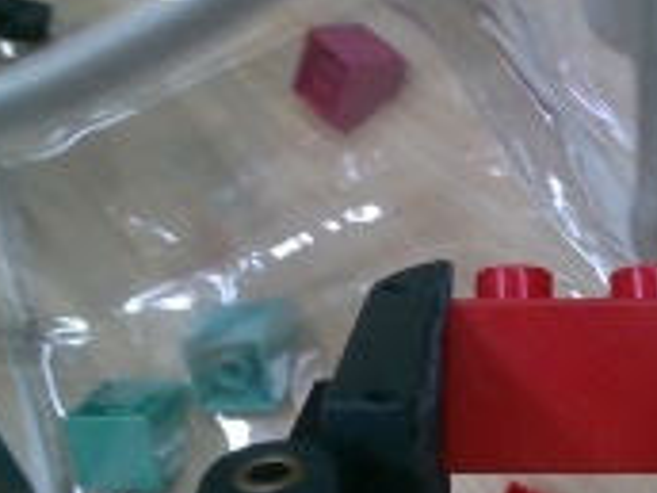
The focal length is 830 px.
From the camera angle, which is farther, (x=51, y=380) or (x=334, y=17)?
(x=334, y=17)

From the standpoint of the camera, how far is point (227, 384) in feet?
1.03

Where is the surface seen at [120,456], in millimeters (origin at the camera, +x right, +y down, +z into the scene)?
(-70, 73, 307)

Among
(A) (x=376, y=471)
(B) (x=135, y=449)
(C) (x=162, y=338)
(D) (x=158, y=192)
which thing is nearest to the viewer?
(A) (x=376, y=471)

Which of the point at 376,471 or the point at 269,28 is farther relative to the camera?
the point at 269,28

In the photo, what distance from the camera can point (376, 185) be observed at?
344 mm

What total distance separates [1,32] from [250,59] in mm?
119

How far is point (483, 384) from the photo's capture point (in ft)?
0.30

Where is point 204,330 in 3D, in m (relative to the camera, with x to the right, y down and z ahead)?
(-0.043, 0.031, 0.316)

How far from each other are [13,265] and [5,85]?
275mm

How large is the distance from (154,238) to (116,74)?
245 millimetres

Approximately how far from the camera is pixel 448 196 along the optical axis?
330mm

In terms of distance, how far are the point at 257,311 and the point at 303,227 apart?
4.4 cm

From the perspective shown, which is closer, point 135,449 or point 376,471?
point 376,471

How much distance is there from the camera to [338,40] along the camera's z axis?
0.35 m

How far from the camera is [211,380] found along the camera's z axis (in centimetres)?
31.7

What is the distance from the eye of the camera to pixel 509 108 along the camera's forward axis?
13.25 inches

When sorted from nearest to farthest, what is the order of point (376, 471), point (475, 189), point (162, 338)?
point (376, 471), point (475, 189), point (162, 338)

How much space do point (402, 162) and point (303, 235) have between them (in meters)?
0.05

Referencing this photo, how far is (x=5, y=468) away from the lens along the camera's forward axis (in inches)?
13.83

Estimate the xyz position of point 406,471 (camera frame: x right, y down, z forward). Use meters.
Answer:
(0.007, 0.020, 0.073)

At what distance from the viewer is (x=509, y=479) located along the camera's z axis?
0.912 feet

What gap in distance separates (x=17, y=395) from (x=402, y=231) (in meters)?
0.17
